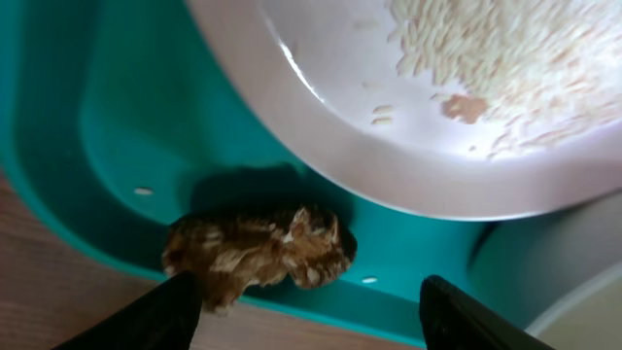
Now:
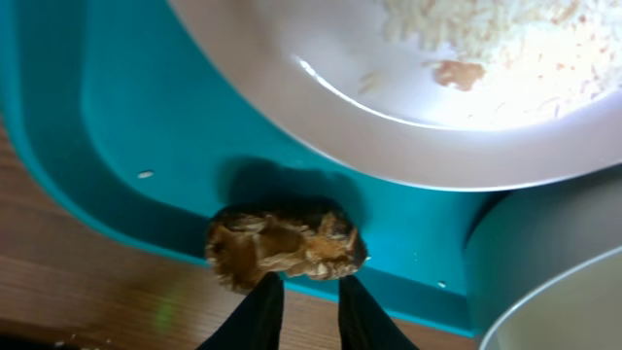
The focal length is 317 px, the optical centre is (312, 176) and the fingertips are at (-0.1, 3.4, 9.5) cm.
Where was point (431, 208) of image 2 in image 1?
[432, 236]
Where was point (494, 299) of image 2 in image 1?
[513, 316]
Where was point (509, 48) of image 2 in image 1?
[511, 85]
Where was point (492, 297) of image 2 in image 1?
[509, 315]
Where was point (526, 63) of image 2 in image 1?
[524, 100]
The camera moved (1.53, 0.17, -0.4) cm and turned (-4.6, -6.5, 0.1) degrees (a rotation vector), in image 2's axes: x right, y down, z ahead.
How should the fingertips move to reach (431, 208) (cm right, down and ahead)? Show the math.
Match in image 1: (432, 236)
Lens distortion: small
Corrected for the turn = (432, 236) rotated by (4.6, 6.5, -0.1) degrees = (473, 212)
Disparity in x = 473 − 431 = 42 px
Pixels from centre = 473 − 312 = 161 px
Depth = (focal length × move right − pixels from centre × move ahead) / disparity = (317 × 1.53 − 161 × (-0.4)) / 42 = (485.01 − (-64.4)) / 42 = 549.41 / 42 = 13.1 cm
Right of the camera = (x − centre x) × depth / focal length = (431 − 312) × 13.1 / 317 = 4.9 cm
Down from the camera = (y − centre y) × depth / focal length = (208 − 176) × 13.1 / 317 = 1.3 cm
Offset = (right, down, depth) − fingertips = (4.9, 1.3, 13.1) − (-0.1, 3.4, 9.5) = (5.0, -2.1, 3.6) cm
Between the fingers? no
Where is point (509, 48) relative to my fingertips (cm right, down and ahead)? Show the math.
Match in image 1: (511, 85)
Lens distortion: small
Corrected for the turn = (511, 85) rotated by (4.6, 6.5, -0.1) degrees = (572, 47)
Disparity in x = 572 − 509 = 63 px
Pixels from centre = 572 − 312 = 260 px
Depth = (focal length × move right − pixels from centre × move ahead) / disparity = (317 × 1.53 − 260 × (-0.4)) / 63 = (485.01 − (-104)) / 63 = 589.01 / 63 = 9.3 cm
Right of the camera = (x − centre x) × depth / focal length = (509 − 312) × 9.3 / 317 = 5.8 cm
Down from the camera = (y − centre y) × depth / focal length = (48 − 176) × 9.3 / 317 = -3.8 cm
Offset = (right, down, depth) − fingertips = (5.8, -3.8, 9.3) − (-0.1, 3.4, 9.5) = (5.9, -7.2, -0.2) cm
Between the fingers? no
